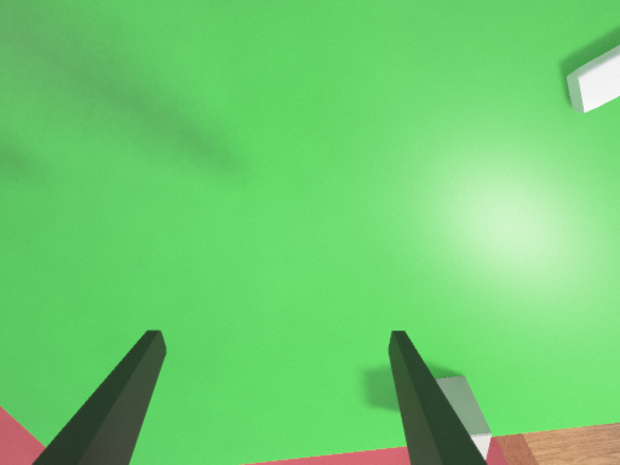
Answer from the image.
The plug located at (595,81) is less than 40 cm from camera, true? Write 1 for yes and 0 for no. 1
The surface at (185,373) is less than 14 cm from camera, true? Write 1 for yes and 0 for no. 0
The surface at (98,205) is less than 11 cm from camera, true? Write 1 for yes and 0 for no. 0
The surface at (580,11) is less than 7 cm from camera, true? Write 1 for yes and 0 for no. 0
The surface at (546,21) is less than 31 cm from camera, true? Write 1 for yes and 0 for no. 1
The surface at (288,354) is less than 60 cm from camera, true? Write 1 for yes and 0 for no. 1
